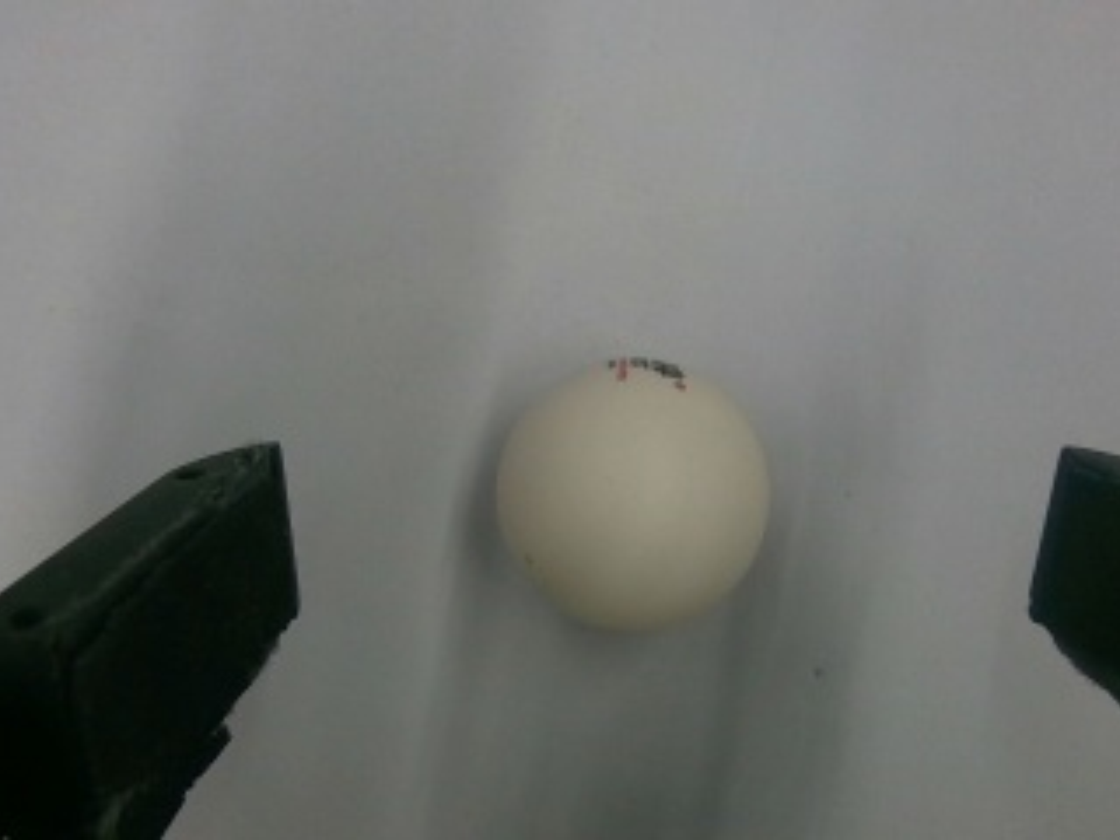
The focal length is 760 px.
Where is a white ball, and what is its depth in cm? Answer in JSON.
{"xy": [635, 481], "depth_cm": 10.0}
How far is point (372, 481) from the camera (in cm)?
14.1
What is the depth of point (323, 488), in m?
0.142
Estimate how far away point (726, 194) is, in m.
0.141
